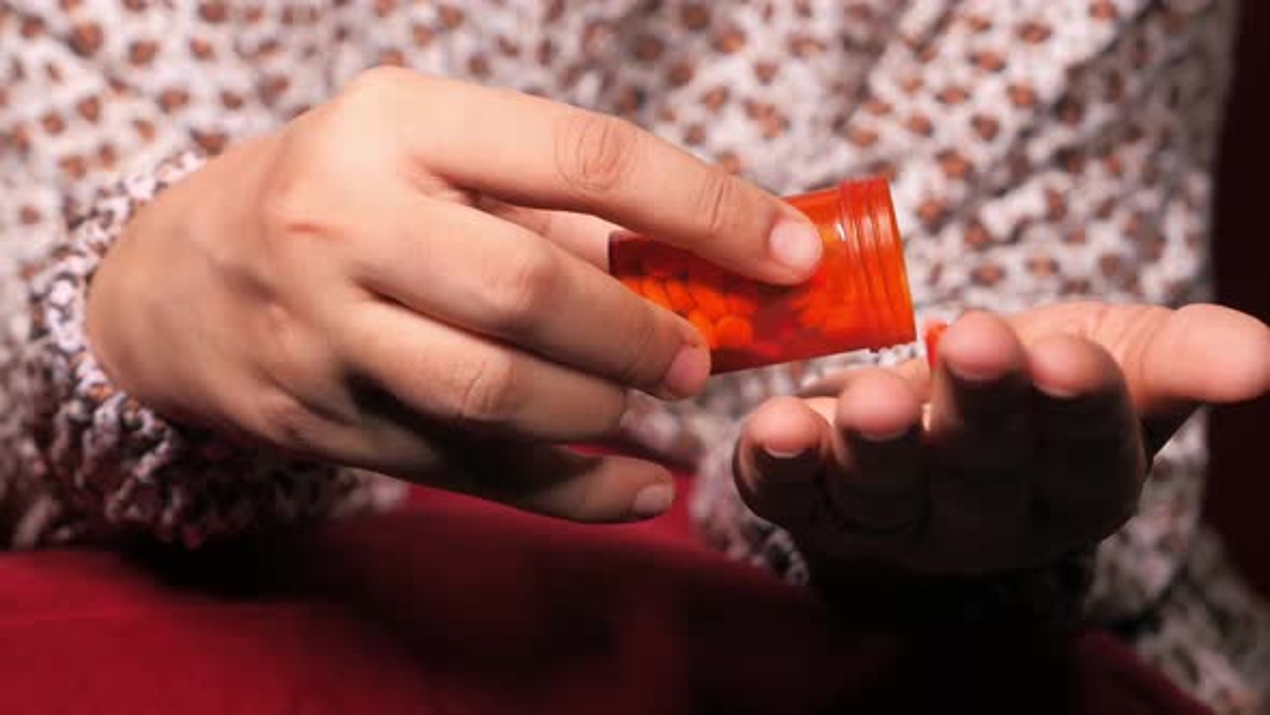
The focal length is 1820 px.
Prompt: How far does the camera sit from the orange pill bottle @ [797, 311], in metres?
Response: 0.342 metres

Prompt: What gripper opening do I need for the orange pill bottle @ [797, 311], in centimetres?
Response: 3.0 centimetres

